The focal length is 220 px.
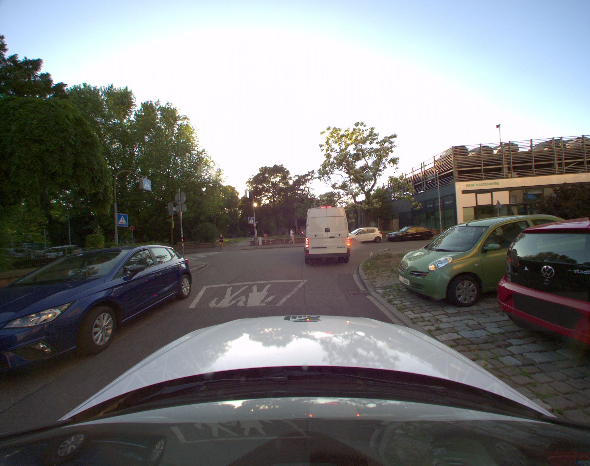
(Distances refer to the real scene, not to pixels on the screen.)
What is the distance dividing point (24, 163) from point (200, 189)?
95.3 ft

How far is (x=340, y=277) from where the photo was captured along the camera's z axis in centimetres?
745

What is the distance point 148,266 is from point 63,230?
126 feet

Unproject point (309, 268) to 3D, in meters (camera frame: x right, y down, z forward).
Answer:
(0.42, 1.51, 9.15)

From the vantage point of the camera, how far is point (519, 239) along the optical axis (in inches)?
115

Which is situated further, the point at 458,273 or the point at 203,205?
the point at 203,205

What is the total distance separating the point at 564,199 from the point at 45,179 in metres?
17.8

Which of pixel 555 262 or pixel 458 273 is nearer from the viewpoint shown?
pixel 555 262

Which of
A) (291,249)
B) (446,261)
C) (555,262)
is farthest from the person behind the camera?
(291,249)

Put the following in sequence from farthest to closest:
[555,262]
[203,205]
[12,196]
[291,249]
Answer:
[203,205]
[291,249]
[12,196]
[555,262]

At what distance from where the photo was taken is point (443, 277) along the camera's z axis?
4.12 meters

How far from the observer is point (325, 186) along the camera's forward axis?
81.6 feet

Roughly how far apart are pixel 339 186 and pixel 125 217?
18.7 metres

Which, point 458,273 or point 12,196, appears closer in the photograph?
point 458,273

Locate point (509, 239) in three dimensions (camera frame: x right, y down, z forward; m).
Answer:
(2.96, 0.11, 3.10)

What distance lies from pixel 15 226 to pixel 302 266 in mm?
9849

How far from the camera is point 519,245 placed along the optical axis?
2.90 metres

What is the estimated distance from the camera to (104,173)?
719cm

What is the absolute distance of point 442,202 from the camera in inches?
1056

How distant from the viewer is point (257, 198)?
1703 inches

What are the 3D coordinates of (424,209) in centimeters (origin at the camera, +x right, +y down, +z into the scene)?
(1732, -298, 3040)

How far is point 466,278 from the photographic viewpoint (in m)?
4.10

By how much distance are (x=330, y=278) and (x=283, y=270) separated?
222 cm
